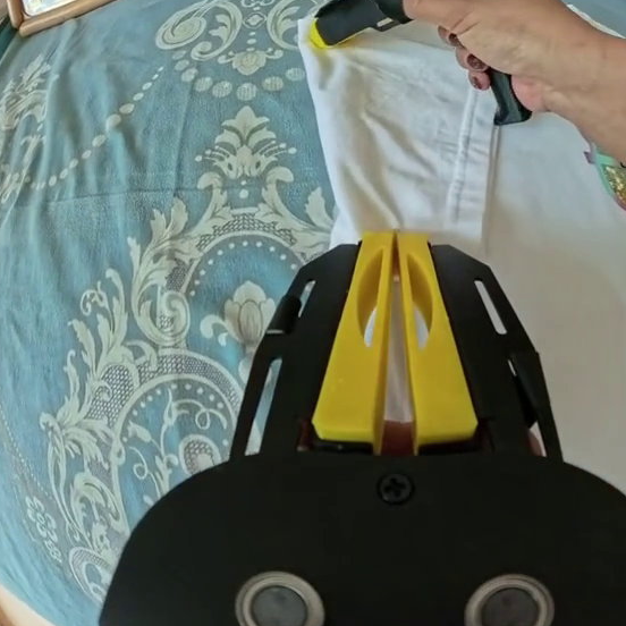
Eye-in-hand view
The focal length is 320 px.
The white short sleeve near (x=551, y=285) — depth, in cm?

19.0

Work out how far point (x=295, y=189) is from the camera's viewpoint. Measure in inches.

9.1

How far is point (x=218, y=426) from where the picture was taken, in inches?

8.2

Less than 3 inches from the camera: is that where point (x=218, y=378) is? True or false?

False

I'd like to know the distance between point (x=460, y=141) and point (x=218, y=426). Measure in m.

0.287

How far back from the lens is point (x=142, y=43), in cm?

29.5

